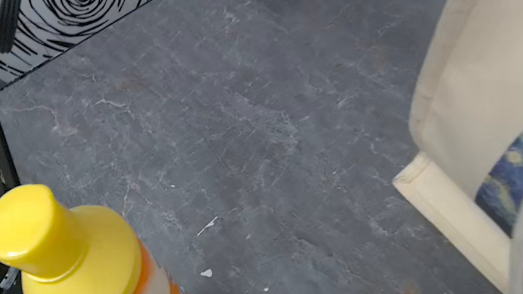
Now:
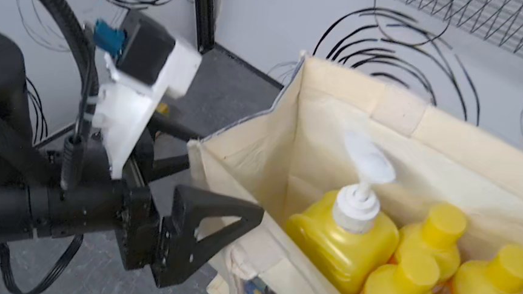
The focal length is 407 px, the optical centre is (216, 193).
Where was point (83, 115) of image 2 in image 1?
moved
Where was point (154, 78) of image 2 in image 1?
out of view
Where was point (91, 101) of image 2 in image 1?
moved
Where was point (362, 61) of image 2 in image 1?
out of view
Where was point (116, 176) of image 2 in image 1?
out of view
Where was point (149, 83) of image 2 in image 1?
out of view
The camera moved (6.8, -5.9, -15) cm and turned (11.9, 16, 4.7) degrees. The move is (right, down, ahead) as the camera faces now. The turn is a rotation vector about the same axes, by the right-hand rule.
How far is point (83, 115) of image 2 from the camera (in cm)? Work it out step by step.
Same point in image 1: it moved, so can't triangulate
Estimated depth ≈ 24.5 cm
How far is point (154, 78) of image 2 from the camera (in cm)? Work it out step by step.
Same point in image 1: out of view, so can't triangulate
Estimated depth ≈ 24.5 cm
